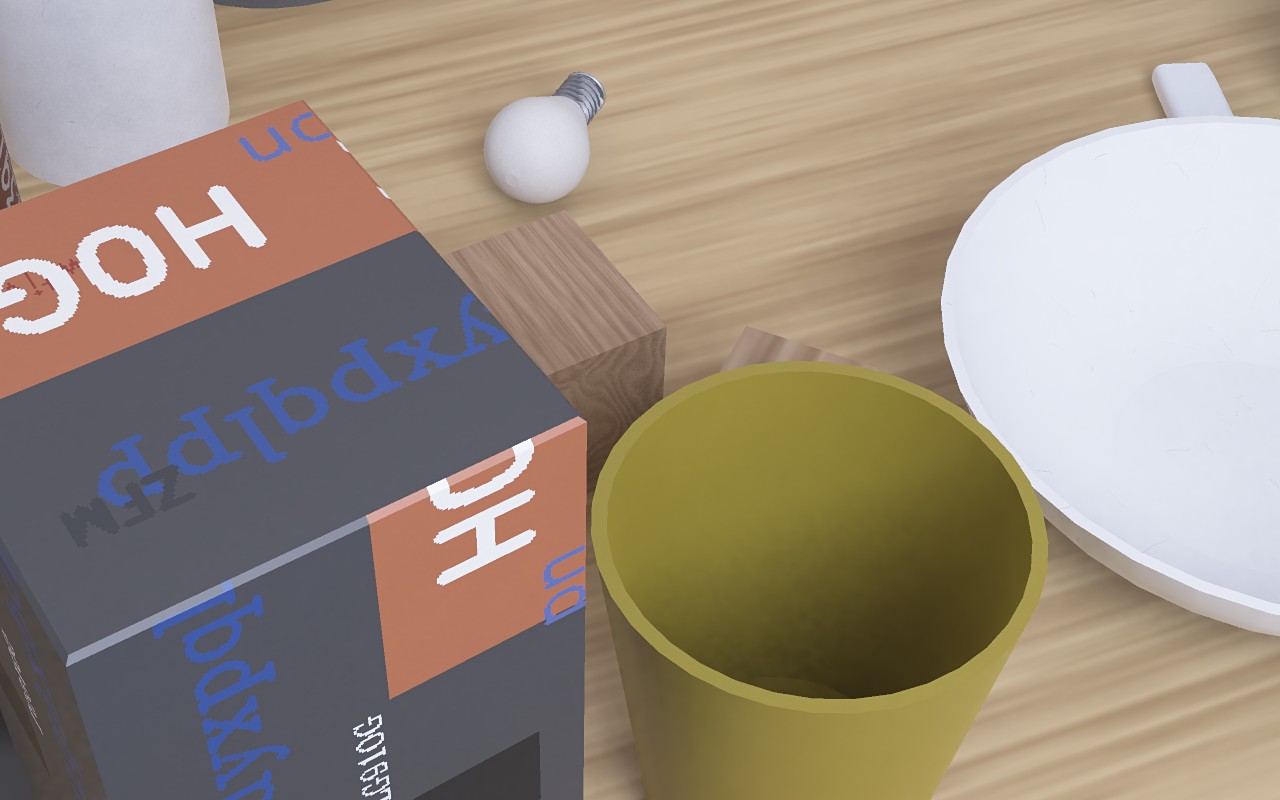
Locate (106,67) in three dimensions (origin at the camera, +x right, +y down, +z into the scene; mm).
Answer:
(-148, -92, 541)

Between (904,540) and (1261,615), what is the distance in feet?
0.258

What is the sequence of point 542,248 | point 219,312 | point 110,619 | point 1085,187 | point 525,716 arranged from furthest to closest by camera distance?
point 1085,187
point 542,248
point 525,716
point 219,312
point 110,619

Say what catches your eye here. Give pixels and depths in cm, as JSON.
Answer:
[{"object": "bulb", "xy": [544, 141], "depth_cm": 55.0}]

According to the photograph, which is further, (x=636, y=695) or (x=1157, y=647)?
(x=1157, y=647)

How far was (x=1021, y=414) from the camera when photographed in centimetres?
49.5

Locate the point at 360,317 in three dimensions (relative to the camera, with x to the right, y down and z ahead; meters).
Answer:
(-0.037, -0.011, 0.256)

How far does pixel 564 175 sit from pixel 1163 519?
19.1 cm

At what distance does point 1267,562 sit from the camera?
48.0 cm

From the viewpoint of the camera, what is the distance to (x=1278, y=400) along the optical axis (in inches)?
20.43

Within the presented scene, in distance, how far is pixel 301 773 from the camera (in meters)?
0.258

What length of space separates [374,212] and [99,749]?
0.083m

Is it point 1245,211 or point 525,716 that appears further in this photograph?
point 1245,211

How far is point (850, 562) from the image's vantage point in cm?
42.7

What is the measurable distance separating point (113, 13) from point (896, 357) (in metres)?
0.233

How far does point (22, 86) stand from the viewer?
54.8 centimetres

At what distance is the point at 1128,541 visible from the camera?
481 mm

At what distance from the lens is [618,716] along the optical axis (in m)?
0.449
